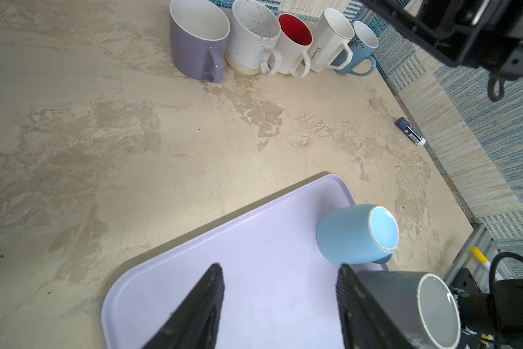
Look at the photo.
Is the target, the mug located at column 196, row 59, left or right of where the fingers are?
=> Left.
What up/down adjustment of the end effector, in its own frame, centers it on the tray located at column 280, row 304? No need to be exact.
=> 21 cm down.
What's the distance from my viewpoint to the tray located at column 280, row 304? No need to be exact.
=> Approximately 29 cm.
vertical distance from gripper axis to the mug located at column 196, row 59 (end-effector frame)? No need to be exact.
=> 7 cm up.
